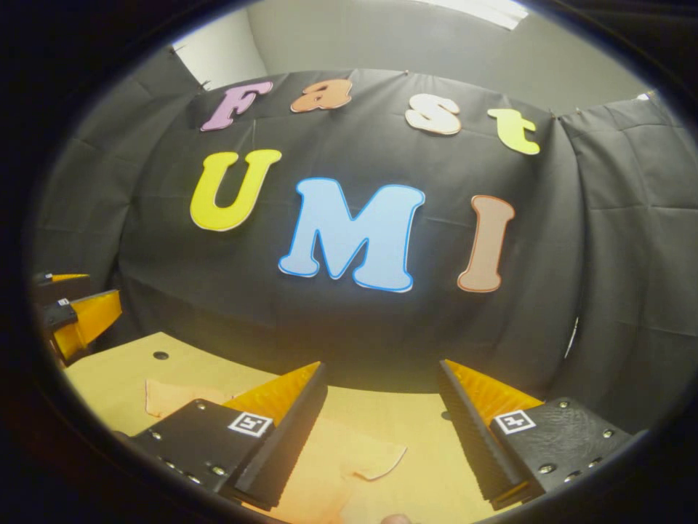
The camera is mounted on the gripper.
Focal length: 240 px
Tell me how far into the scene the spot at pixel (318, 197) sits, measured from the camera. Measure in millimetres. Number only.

608

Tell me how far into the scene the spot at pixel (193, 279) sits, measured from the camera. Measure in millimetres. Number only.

600

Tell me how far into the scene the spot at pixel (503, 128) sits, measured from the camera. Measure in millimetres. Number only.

579

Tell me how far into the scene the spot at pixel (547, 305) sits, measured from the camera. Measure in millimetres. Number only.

515

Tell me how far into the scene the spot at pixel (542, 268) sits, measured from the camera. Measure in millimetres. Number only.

529

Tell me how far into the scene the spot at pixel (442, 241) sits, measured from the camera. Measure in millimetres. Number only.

562

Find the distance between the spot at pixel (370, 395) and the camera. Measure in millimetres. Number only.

555

